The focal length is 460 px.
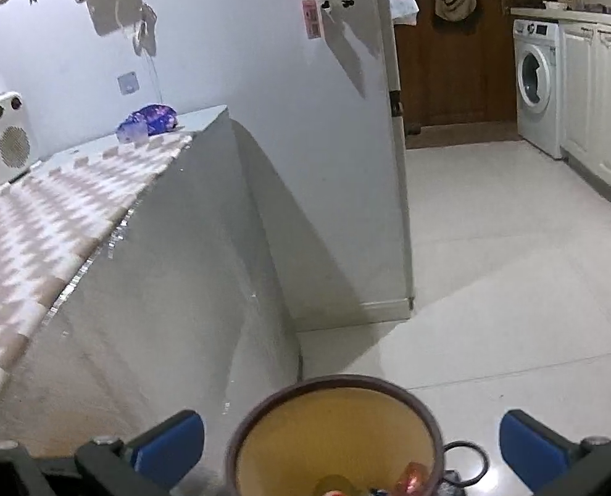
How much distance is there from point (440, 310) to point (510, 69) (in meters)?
2.30

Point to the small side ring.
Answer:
[464, 462]

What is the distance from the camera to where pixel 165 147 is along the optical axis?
0.81 m

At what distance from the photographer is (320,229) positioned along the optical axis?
131.5 cm

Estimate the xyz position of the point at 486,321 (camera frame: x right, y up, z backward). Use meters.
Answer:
(0.561, -0.223, -1.337)

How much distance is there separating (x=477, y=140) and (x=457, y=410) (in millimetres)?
2261

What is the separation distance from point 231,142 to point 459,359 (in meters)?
0.85

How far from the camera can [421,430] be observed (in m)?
0.50

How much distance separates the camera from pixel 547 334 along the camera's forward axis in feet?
4.04

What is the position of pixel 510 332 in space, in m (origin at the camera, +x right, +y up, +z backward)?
(0.617, -0.249, -1.271)

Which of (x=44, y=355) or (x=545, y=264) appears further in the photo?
(x=545, y=264)

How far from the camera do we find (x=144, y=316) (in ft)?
1.77

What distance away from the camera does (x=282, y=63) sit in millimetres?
1095

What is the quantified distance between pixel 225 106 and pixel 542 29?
2.06m

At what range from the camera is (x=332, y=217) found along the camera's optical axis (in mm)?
1297

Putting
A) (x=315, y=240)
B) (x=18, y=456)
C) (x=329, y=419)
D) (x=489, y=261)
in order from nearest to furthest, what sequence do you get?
(x=18, y=456) → (x=329, y=419) → (x=315, y=240) → (x=489, y=261)

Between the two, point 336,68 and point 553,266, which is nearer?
point 336,68

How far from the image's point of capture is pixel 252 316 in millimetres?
973
